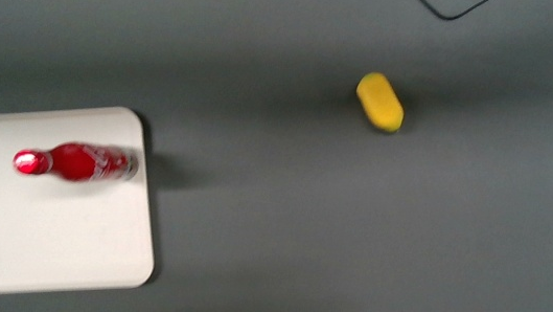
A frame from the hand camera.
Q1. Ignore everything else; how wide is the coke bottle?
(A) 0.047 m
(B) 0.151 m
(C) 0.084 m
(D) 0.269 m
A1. (A) 0.047 m

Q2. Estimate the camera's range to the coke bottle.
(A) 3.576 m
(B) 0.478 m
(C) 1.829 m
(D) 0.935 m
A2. (B) 0.478 m

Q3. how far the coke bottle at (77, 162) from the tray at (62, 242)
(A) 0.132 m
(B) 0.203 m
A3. (B) 0.203 m

